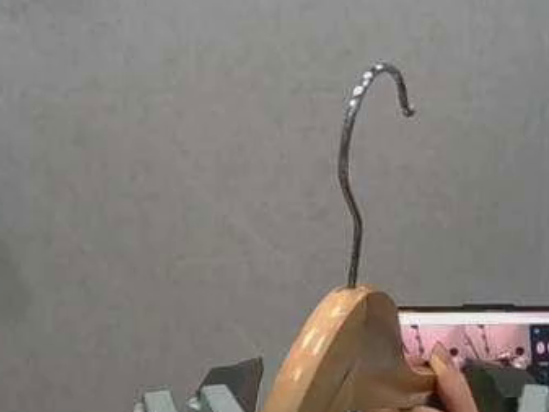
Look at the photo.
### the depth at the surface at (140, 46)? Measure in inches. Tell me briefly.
In this image, the depth of the surface at (140, 46) is roughly 49.2 in.

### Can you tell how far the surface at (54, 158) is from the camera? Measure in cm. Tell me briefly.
From the lens, the surface at (54, 158) is about 126.2 cm away.

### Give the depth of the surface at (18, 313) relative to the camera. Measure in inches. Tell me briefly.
The camera sees the surface at (18, 313) at a depth of 49.7 in.

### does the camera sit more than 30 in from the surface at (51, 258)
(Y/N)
Y

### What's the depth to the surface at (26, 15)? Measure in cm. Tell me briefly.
Along the camera's viewing axis, the surface at (26, 15) is 127.2 cm out.

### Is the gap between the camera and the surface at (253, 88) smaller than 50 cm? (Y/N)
N

